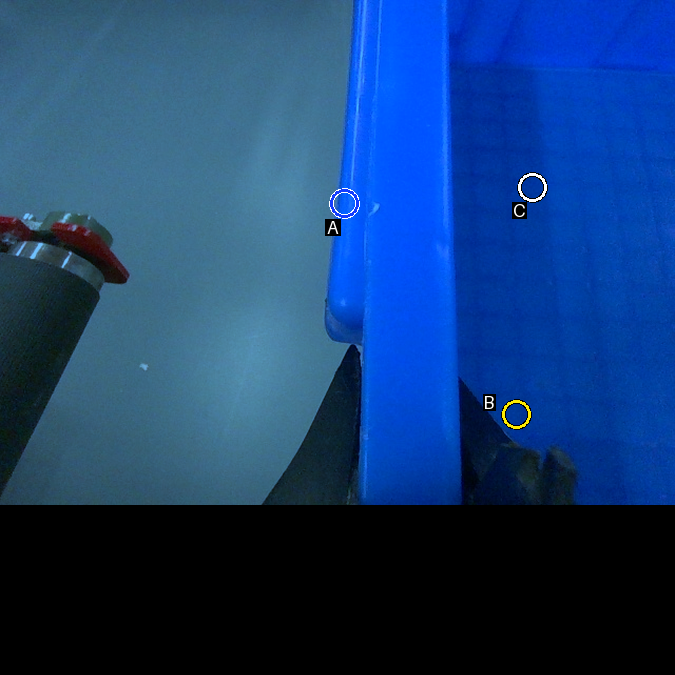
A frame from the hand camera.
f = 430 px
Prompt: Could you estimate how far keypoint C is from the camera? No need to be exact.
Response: 25 centimeters.

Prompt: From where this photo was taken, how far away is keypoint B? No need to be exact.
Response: 22 centimeters.

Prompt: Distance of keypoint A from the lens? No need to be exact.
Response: 8 centimeters.

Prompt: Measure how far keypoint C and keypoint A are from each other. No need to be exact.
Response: 20 centimeters.

